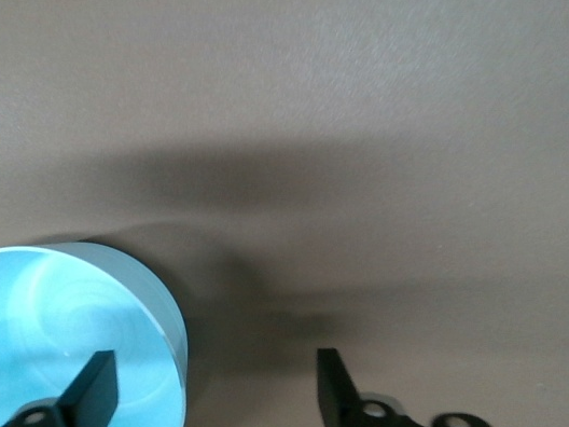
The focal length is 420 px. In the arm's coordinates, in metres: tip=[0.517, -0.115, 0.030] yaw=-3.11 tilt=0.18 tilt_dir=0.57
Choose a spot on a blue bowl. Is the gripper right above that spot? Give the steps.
Blue bowl: at (39, 347)
Spot straight below the gripper: (236, 320)
Offset right in the picture ~ -0.105 m
Offset up in the picture ~ -0.018 m
Picture right, in the arm's axes = (cos(yaw), sin(yaw)) = (cos(-3.11), sin(-3.11)) = (-1.000, -0.032)
Picture up, in the arm's axes = (-sin(yaw), cos(yaw)) = (0.032, -1.000)
Move = offset right * picture right + offset up * picture up = -0.105 * (-1.000, -0.032) + (-0.018) * (0.032, -1.000) = (0.104, 0.021) m
Goal = tip + move = (0.517, -0.115) + (0.104, 0.021) = (0.621, -0.094) m
Length of the move = sqrt(0.104**2 + 0.021**2) = 0.106 m
Lined up (within 0.02 m)? 0.106 >= 0.02, so no
